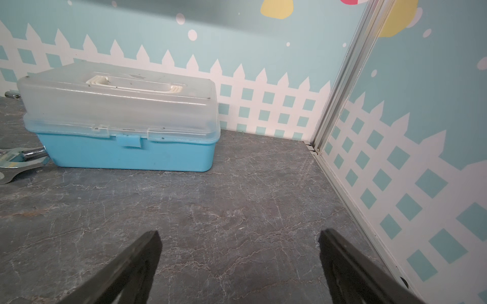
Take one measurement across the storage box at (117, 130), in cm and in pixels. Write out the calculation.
True size ≈ 17.7 cm
Edges: (116, 168), (120, 67)
Size in the image = √((120 − 116)² + (168 − 67)²) = 101 px
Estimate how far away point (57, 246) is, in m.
0.190
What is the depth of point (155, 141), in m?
0.279
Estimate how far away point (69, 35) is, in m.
0.402
